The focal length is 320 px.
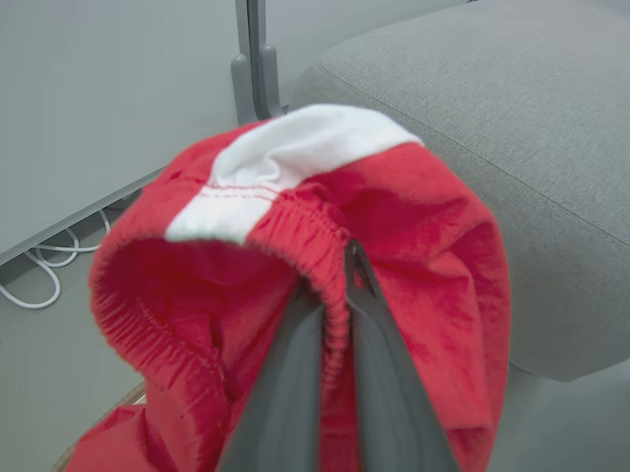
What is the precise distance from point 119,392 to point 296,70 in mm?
723

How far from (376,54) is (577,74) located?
278 mm

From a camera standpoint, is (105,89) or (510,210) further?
(105,89)

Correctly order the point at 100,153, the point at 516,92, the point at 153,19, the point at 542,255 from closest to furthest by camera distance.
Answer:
the point at 542,255 → the point at 516,92 → the point at 153,19 → the point at 100,153

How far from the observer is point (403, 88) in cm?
37.1

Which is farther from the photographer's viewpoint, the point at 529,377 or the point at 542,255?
the point at 529,377

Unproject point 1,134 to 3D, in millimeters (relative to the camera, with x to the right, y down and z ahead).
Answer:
(-408, -132, 425)

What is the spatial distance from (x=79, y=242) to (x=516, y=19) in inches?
35.32

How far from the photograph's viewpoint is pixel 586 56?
436 mm

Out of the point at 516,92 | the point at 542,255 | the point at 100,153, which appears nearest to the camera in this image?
the point at 542,255

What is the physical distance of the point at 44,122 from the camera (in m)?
0.455

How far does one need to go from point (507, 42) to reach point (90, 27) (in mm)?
585

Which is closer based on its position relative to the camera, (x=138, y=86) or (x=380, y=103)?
(x=380, y=103)

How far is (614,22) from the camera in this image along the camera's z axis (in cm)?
58.0

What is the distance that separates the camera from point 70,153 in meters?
0.505

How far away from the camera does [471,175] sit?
1.065 feet

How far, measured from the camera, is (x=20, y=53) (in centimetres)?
38.9

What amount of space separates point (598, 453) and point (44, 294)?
3.039 ft

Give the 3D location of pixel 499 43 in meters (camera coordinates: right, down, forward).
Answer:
(0.268, -0.282, 0.430)

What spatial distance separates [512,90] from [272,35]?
50.0cm

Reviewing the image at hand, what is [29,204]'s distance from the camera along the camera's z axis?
0.505m

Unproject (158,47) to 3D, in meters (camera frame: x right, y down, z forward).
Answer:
(-0.246, -0.296, 0.505)

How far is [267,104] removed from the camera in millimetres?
742
